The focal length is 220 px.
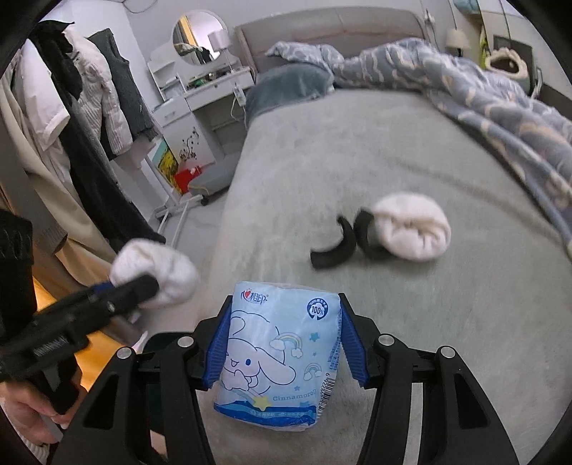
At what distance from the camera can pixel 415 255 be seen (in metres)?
0.152

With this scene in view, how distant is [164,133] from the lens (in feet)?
4.297

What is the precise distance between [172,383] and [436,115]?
2.120ft

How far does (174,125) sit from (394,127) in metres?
1.506

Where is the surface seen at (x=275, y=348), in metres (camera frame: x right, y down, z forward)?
(-0.005, 0.048, 0.090)

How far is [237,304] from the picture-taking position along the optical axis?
100 mm

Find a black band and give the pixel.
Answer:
(342,253)

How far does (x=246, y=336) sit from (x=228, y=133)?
185.8cm

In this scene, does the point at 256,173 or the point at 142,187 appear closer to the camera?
the point at 256,173

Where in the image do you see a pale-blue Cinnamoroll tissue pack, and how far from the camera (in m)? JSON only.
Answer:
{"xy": [279, 358], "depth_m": 0.088}

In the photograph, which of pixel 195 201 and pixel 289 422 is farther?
pixel 195 201

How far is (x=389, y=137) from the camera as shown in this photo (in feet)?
1.124

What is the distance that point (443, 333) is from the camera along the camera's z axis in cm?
11.9

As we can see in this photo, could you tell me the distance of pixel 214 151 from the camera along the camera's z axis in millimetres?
1548

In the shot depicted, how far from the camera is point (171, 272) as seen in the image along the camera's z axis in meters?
0.134

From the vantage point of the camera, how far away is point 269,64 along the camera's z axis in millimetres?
1131

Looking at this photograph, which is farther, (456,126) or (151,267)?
(456,126)

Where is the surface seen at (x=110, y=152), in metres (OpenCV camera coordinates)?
(-0.811, -0.411, 0.712)

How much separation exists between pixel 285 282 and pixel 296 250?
0.122ft
